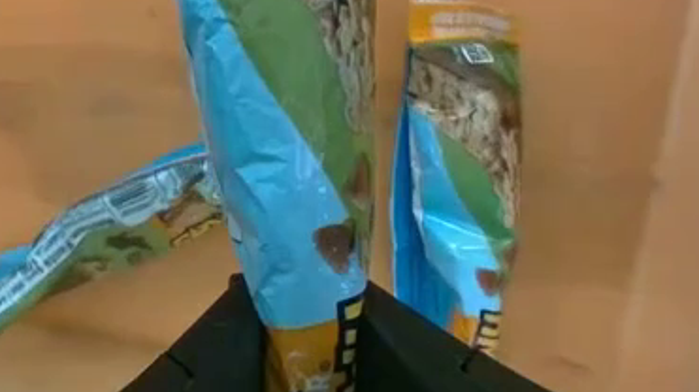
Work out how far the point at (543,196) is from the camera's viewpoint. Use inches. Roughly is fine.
Depth: 8 inches.
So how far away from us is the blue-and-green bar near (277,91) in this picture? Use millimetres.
That's 78 millimetres.
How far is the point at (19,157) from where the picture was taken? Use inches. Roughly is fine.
It's roughly 8 inches from the lens.
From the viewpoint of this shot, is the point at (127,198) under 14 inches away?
yep
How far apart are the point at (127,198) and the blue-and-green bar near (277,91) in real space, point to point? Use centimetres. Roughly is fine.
They're about 12 centimetres apart.
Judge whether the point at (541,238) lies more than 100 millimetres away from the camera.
yep
